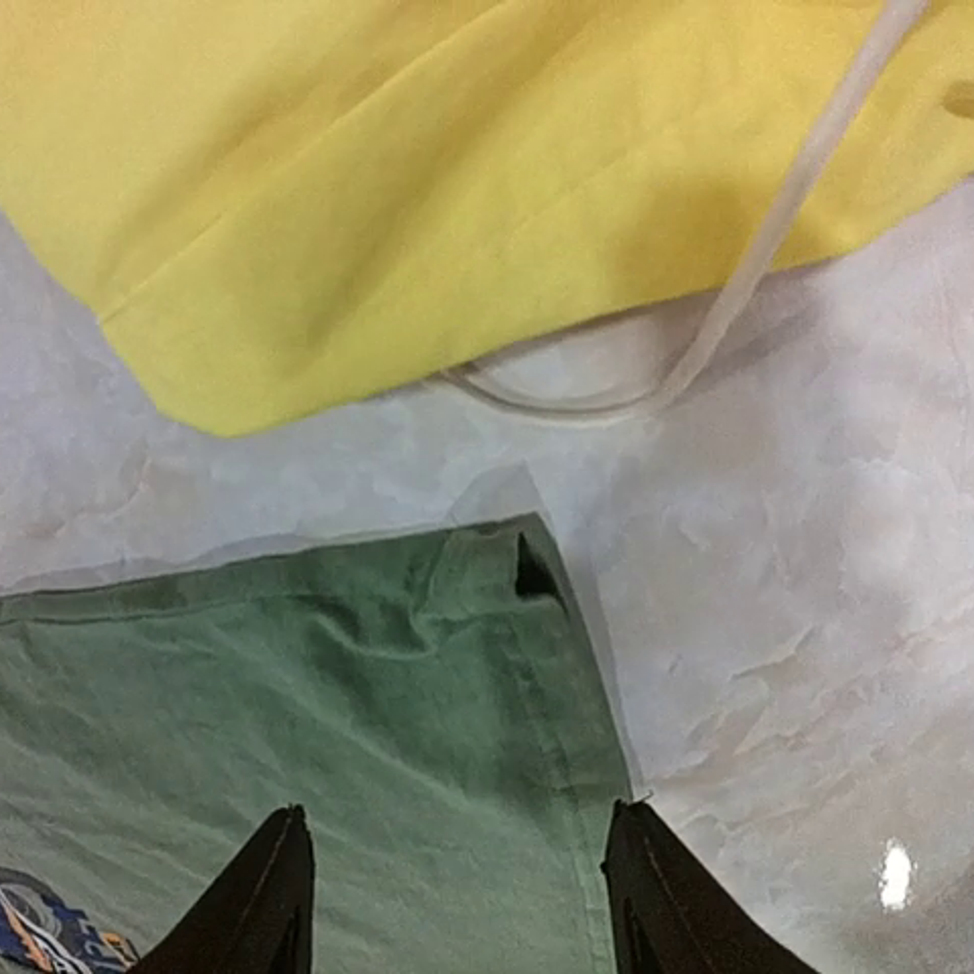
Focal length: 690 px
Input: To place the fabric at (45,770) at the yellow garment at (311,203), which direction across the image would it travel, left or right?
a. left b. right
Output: b
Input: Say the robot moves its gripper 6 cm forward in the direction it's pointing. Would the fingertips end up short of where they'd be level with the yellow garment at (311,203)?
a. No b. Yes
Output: a
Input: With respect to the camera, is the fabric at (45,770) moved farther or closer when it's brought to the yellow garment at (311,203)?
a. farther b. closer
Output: b
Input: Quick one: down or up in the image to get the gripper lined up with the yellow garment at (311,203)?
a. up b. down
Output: a
